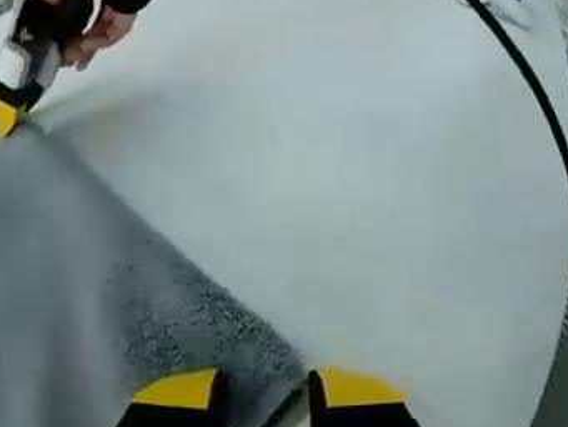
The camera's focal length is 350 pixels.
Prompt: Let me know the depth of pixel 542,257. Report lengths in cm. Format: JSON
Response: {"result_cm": 14.9}

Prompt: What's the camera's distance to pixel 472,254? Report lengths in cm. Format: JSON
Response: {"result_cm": 15.3}

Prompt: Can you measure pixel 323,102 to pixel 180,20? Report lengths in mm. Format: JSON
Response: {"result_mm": 234}

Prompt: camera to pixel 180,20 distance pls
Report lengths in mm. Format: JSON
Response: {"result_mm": 345}

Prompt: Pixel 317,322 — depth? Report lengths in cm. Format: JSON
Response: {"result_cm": 13.5}

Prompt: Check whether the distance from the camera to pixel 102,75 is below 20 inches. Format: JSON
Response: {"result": true}

